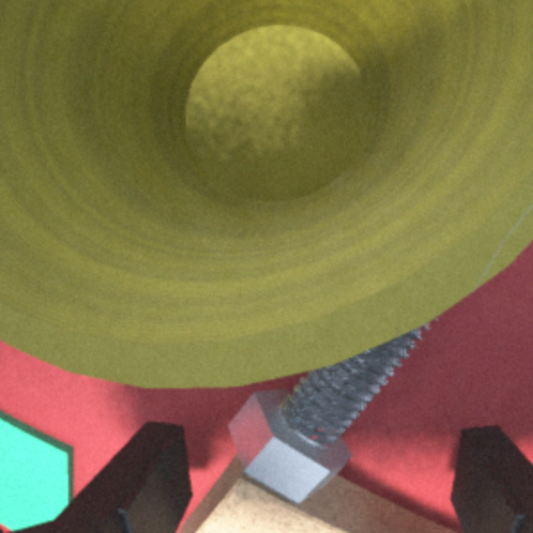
**Where is the bolt at (x=312, y=419) vertically relative to where my hand is pointing, in the wrist camera image?**
Up 19 millimetres.

**Closer to the TCP: the cup at (x=251, y=88) or point (x=503, y=328)?**
Point (x=503, y=328).

**How far do the fingertips need to slide left or right to match up with the tile at (x=8, y=464)?**
Left 109 millimetres.

